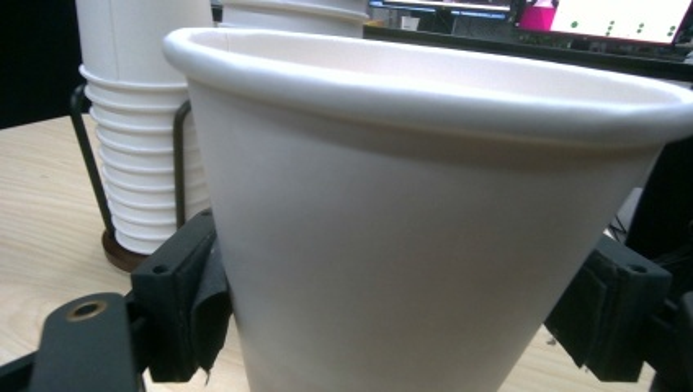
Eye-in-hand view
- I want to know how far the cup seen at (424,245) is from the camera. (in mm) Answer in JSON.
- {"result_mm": 47}
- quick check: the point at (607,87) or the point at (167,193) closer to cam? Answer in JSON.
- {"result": "point at (607,87)"}
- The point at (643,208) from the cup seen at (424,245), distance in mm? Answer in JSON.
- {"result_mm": 1391}
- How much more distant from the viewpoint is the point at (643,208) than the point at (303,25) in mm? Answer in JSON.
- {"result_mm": 907}
